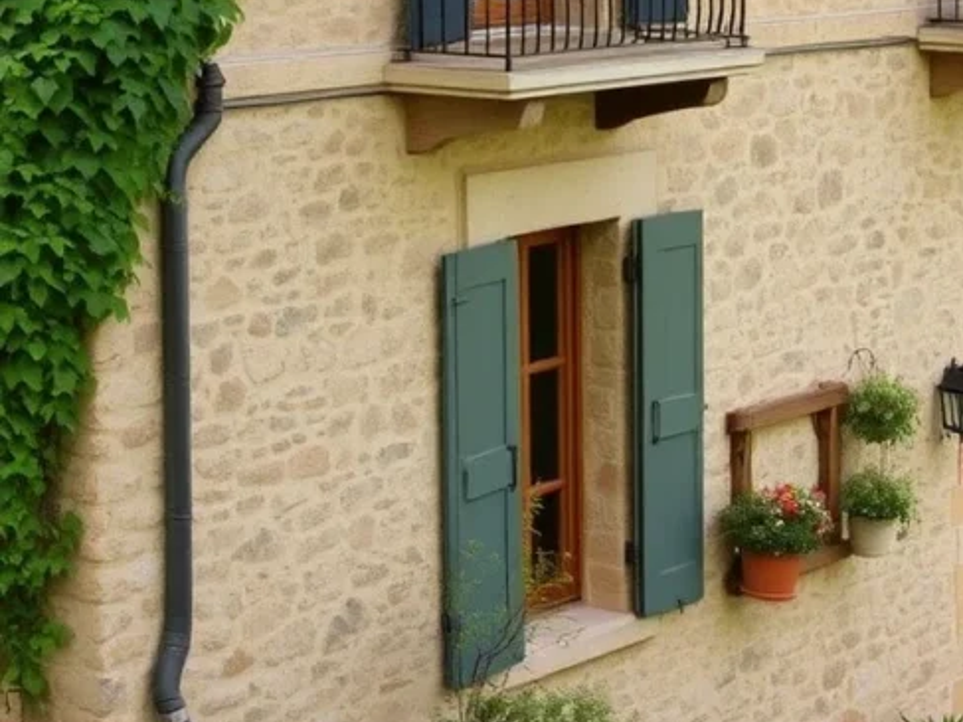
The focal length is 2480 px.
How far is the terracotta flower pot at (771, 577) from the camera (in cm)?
1237.5
